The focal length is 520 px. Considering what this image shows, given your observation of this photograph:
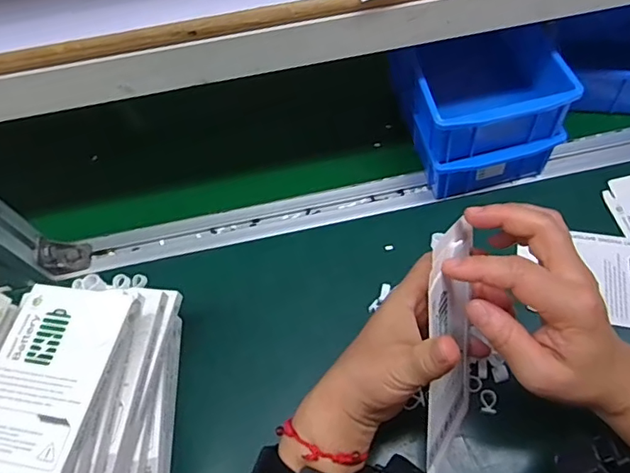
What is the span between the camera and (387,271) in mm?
496

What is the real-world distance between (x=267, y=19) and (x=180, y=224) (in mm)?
271

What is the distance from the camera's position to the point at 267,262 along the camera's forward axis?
51.8 centimetres

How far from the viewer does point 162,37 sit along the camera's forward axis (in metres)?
0.360

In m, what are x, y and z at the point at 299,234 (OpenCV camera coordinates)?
(-0.014, -0.004, 0.524)

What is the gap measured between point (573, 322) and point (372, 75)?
0.431 m

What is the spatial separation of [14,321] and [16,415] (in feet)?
0.215

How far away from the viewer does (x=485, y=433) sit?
41.3 centimetres

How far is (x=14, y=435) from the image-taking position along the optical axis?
0.342m

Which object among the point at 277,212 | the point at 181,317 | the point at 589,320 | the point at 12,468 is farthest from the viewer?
the point at 277,212

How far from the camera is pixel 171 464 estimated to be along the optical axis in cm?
43.6

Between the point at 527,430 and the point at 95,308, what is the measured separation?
0.331 metres

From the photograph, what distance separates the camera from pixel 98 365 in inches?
13.97

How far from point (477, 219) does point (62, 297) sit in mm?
289

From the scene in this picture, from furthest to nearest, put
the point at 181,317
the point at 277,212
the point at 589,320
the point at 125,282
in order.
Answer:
the point at 277,212 → the point at 181,317 → the point at 125,282 → the point at 589,320

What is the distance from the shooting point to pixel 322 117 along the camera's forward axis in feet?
2.195

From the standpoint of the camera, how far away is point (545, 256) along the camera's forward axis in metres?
0.299

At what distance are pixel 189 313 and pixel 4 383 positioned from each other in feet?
0.526

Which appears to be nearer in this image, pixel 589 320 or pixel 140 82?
pixel 589 320

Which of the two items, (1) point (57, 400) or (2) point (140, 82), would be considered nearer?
(1) point (57, 400)

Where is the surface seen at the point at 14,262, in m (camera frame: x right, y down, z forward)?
(-0.266, 0.021, 0.496)

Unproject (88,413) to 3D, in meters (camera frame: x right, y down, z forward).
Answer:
(-0.140, 0.110, 0.348)

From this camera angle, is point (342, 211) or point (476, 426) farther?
point (342, 211)
